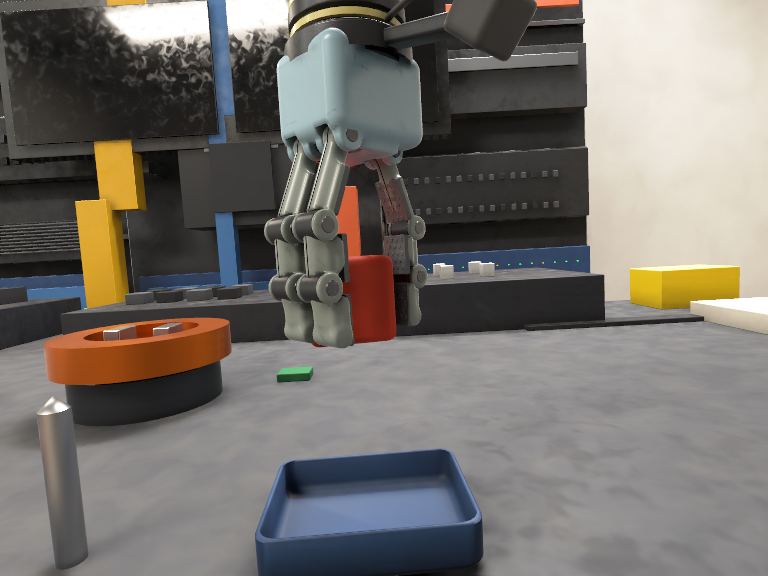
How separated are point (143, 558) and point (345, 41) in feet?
0.991

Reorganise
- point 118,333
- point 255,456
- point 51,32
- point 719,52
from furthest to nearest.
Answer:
point 719,52 > point 51,32 > point 118,333 > point 255,456

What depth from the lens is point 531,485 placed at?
31.1 centimetres

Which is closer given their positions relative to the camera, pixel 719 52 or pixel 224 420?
pixel 224 420

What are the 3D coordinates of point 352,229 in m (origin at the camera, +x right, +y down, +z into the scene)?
(-0.092, -0.171, 1.303)

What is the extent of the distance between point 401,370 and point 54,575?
43.7 cm

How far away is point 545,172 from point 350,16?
1366mm

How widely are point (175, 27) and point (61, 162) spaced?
0.599 m

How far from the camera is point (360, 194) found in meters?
1.505

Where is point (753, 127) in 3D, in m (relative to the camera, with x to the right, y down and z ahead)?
(1.983, -0.861, 2.388)

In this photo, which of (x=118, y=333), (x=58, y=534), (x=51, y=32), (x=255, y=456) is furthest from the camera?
(x=51, y=32)

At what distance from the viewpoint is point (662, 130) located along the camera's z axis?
2388 mm

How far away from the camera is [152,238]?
1516 mm

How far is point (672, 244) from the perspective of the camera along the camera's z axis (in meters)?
2.438

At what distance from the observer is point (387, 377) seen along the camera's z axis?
1.961ft

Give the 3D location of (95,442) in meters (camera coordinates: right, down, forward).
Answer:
(-0.280, 0.150, 0.432)

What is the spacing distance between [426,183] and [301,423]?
1.128 m

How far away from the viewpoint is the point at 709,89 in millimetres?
2371

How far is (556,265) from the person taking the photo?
1.486m

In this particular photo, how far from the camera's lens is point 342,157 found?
0.724 ft

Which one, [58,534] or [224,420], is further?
[224,420]

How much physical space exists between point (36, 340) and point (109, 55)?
2.674ft

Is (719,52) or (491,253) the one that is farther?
(719,52)
